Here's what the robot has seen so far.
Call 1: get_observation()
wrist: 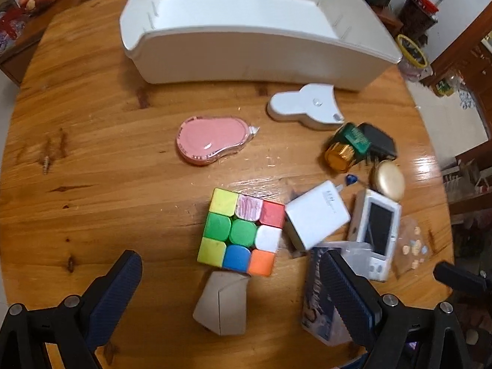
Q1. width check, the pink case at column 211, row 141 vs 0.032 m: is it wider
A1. yes

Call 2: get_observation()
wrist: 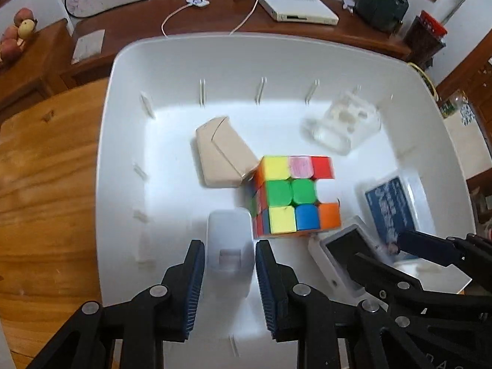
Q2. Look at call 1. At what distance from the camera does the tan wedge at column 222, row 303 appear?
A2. The scene depth at the tan wedge at column 222, row 303 is 0.170 m.

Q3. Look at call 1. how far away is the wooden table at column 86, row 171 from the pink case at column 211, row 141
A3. The direct distance between the pink case at column 211, row 141 and the wooden table at column 86, row 171 works out to 0.136 m.

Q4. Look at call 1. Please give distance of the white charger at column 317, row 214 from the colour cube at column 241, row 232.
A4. A straight line from the white charger at column 317, row 214 to the colour cube at column 241, row 232 would be 0.077 m long.

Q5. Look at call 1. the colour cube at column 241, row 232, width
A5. The real width of the colour cube at column 241, row 232 is roughly 0.053 m.

